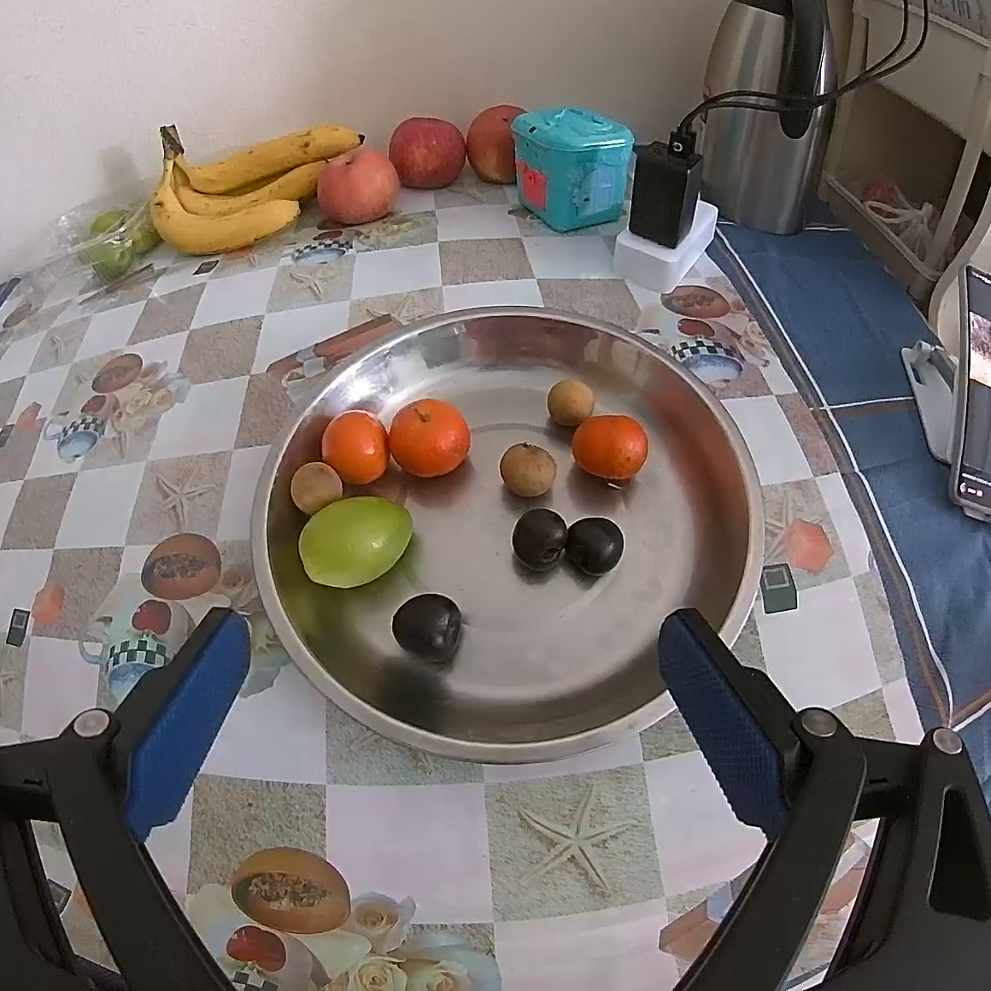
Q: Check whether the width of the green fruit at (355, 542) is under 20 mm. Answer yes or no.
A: No
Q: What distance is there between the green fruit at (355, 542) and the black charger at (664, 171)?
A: 291 mm
